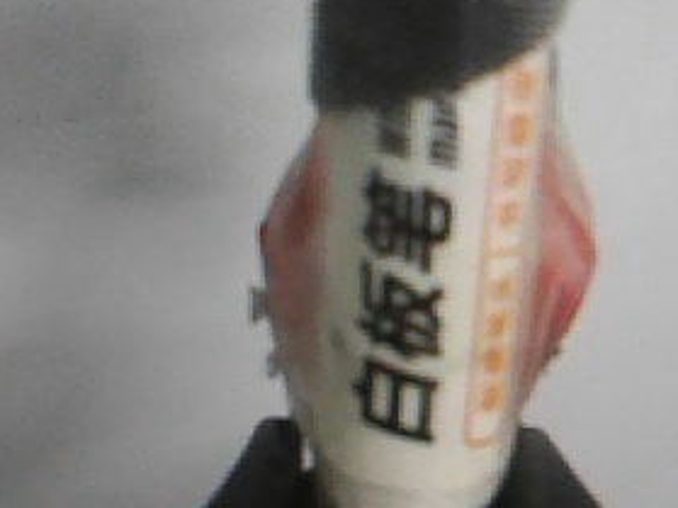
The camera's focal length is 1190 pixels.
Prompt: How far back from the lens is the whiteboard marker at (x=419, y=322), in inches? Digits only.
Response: 3.3

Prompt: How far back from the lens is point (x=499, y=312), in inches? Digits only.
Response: 3.4

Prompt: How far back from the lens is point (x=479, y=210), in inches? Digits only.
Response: 3.2

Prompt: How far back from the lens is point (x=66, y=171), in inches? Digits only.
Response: 7.3

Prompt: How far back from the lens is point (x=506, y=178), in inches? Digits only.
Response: 3.2

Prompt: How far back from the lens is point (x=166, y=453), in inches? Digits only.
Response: 9.7

